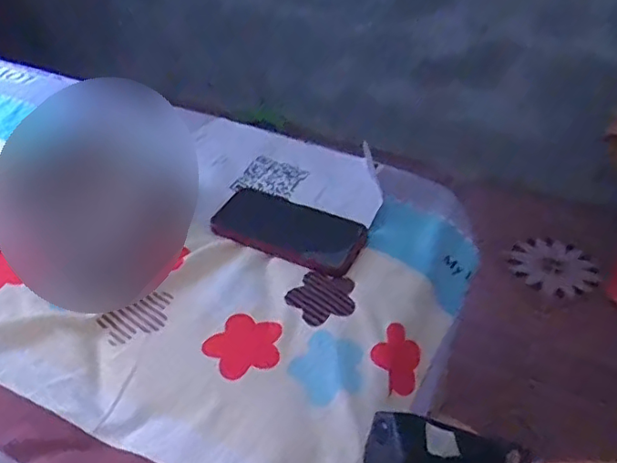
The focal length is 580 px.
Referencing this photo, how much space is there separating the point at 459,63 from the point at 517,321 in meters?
0.515

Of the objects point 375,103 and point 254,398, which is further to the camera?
point 375,103

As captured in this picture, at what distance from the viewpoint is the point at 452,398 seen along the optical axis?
102.5 cm

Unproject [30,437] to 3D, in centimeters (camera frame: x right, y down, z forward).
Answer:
(-21.8, 16.2, 44.7)

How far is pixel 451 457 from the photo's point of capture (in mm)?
280

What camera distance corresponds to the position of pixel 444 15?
107.3 cm

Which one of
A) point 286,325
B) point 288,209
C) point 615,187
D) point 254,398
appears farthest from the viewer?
point 615,187

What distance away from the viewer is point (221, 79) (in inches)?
58.38

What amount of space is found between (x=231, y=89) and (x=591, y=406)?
1071 millimetres

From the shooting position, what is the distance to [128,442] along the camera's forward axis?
451 mm

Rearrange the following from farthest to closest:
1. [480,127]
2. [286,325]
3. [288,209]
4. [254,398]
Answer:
1. [480,127]
2. [288,209]
3. [286,325]
4. [254,398]

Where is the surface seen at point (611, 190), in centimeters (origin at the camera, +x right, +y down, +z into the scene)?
(61.3, -8.2, 119.0)

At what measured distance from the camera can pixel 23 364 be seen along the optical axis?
490 millimetres

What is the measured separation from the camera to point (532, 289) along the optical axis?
116.7 cm

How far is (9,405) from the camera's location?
1.536 ft

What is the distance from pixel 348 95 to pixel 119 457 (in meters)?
1.162

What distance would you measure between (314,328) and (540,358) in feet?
2.130

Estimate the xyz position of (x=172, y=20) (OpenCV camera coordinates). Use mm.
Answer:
(-349, -542, 1477)

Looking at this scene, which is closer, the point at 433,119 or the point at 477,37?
the point at 477,37

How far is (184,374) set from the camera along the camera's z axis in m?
0.492

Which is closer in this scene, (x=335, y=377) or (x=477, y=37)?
(x=335, y=377)

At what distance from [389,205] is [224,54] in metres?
0.942

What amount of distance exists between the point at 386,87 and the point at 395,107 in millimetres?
60
